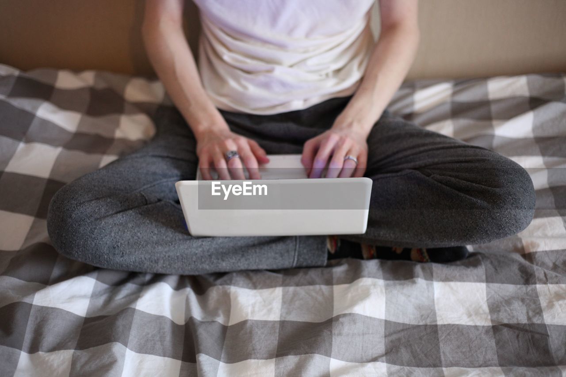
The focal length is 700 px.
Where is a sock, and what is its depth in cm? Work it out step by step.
Pixel: (392, 252)
Edge pixels: (327, 248), (467, 256)
Apparent span = sqrt((467 - 327)^2 + (256 - 248)^2) = 140 px
Real span: about 20.5 cm
Distance from the camera = focal length * real span / apparent span = 700 * 20.5 / 140 = 102.5 cm
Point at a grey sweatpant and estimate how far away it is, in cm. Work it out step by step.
Pixel: (397, 216)
Edge pixels: (47, 216), (529, 182)
Apparent span = sqrt((529 - 47)^2 + (216 - 182)^2) = 483 px
Real span: about 66.8 cm
Distance from the camera = focal length * real span / apparent span = 700 * 66.8 / 483 = 96.8 cm
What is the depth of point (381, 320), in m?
0.914
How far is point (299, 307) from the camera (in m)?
0.946
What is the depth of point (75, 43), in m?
1.374
